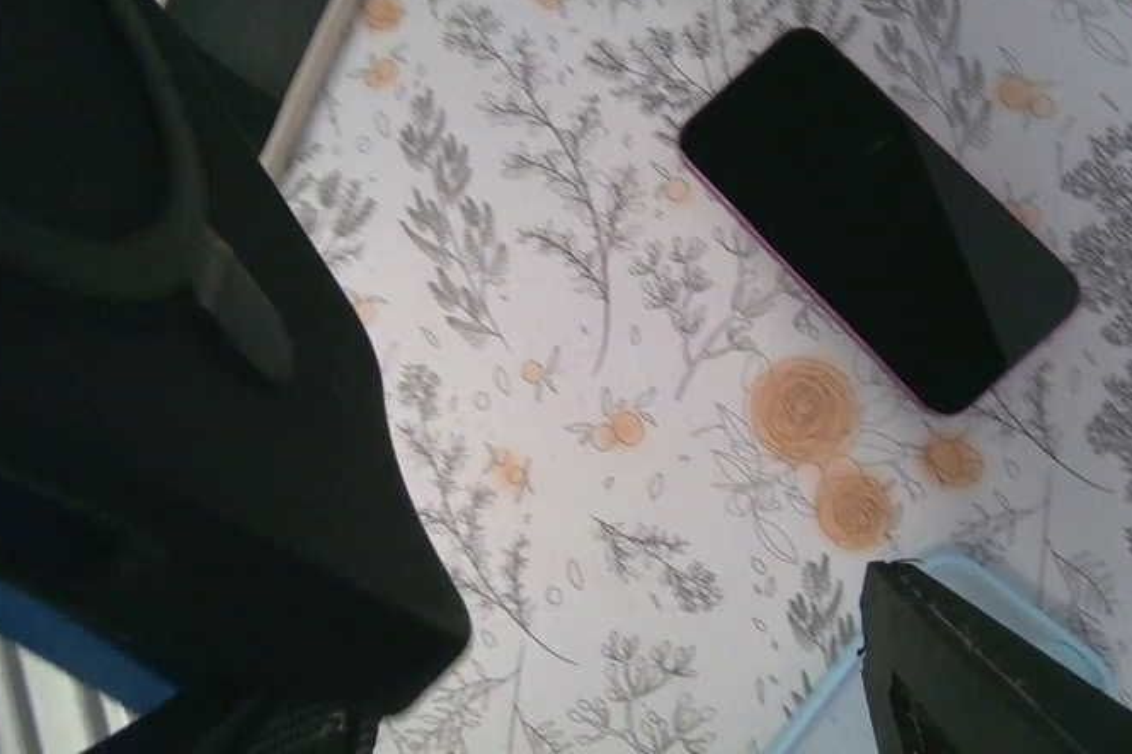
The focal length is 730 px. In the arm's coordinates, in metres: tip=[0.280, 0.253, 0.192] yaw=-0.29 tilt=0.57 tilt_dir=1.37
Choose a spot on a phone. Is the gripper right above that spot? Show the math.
Phone: at (903, 244)
Spot straight below the gripper: (665, 502)
Offset right in the picture: about 0.087 m
Offset up in the picture: about 0.093 m
Picture right, in the arm's axes = (cos(yaw), sin(yaw)) = (cos(-0.29), sin(-0.29)) = (0.958, -0.286)
Picture up, in the arm's axes = (-sin(yaw), cos(yaw)) = (0.286, 0.958)
Move = offset right * picture right + offset up * picture up = 0.087 * (0.958, -0.286) + 0.093 * (0.286, 0.958) = (0.110, 0.064) m
New position = tip + move = (0.280, 0.253) + (0.110, 0.064) = (0.390, 0.317) m
Distance to move = sqrt(0.110^2 + 0.064^2) = 0.127 m
Lined up (within 0.02 m)? 0.127 >= 0.02, so no
